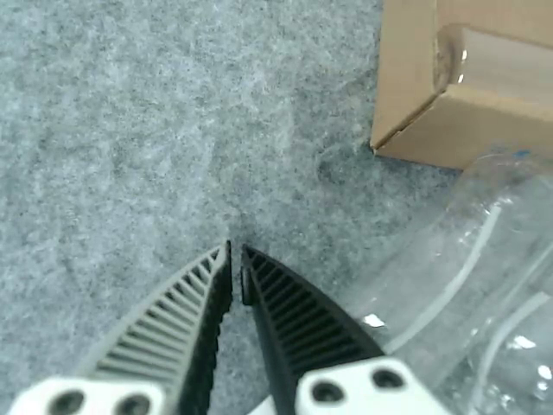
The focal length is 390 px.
Question: Determine whether the spot at (165, 62) is located at a distance greater than 16 inches from the camera. Answer yes or no.
Answer: No.

Question: Is the spot at (232, 181) in excess of 20 inches from the lens? Answer yes or no.
Answer: No.

Question: Pick the nearer of the spot at (277, 111) and the spot at (80, 324).
Answer: The spot at (80, 324) is the nearer one.

